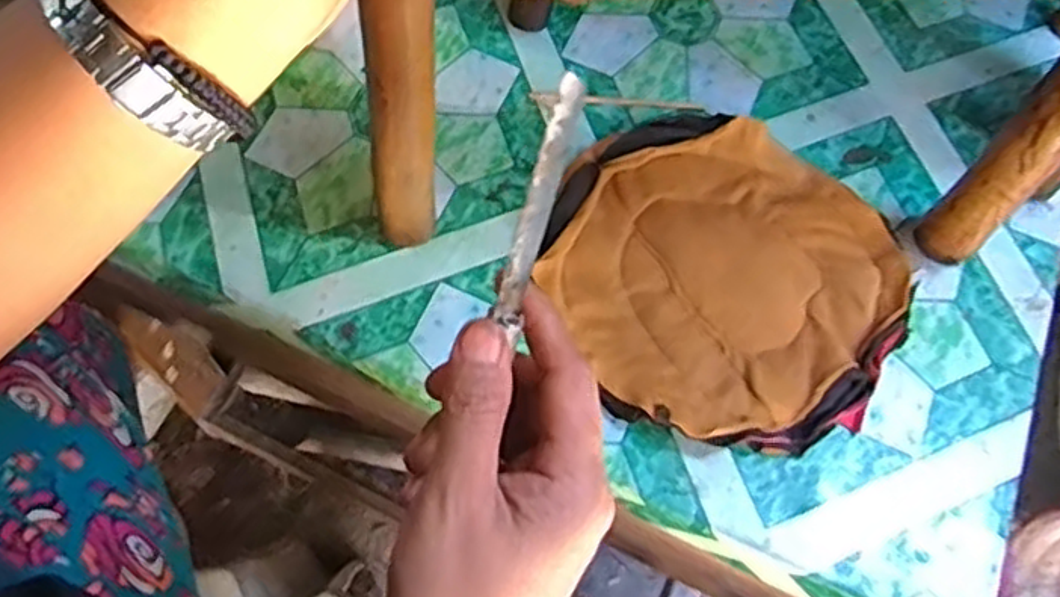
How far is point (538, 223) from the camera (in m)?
0.286
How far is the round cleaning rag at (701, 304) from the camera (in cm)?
43.7
